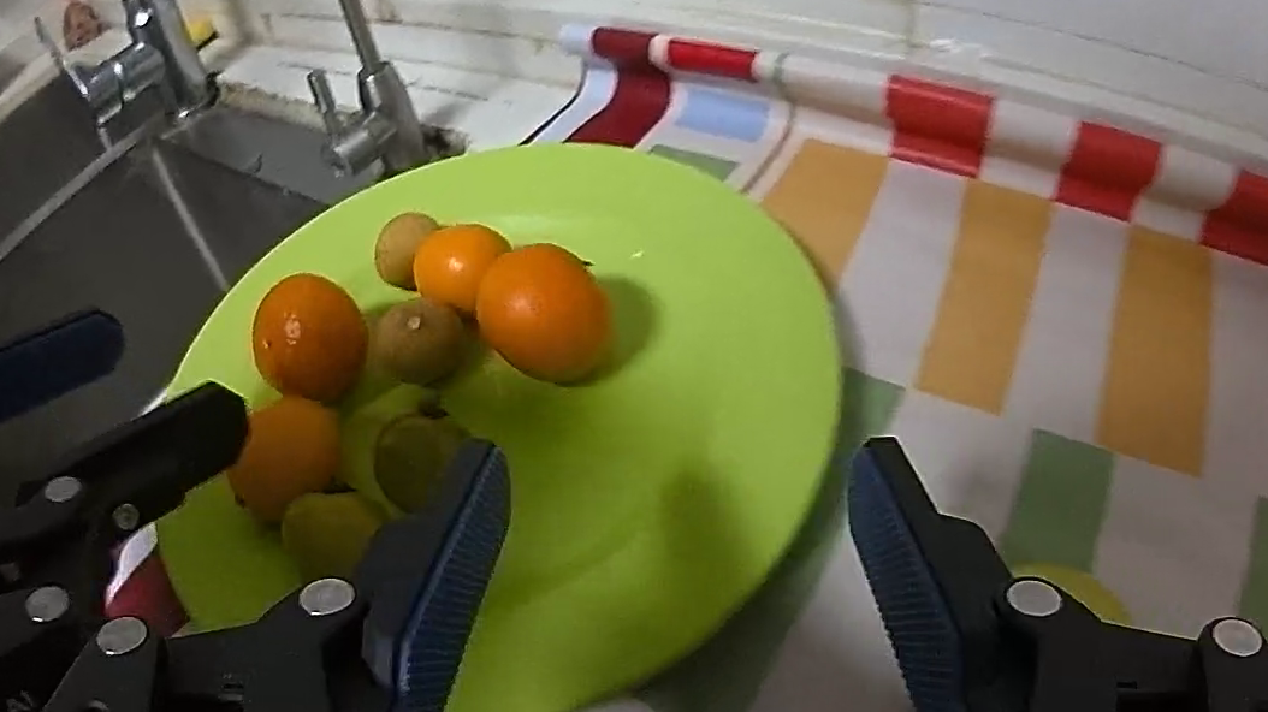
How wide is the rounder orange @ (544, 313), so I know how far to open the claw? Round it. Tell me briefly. For the rounder orange @ (544, 313), the width is 4 centimeters.
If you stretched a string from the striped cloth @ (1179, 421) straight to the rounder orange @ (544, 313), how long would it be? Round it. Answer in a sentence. The distance separating the striped cloth @ (1179, 421) and the rounder orange @ (544, 313) is roughly 19 centimeters.
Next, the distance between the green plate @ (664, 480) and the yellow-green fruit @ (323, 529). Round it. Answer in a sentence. The green plate @ (664, 480) and the yellow-green fruit @ (323, 529) sit about 9 centimeters from each other.
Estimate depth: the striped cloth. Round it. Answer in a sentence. In this image, the depth of the striped cloth is roughly 19 centimeters.
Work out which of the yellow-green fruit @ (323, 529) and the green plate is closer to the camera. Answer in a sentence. In the depth comparison of the yellow-green fruit @ (323, 529) and the green plate, the closer one is the yellow-green fruit.
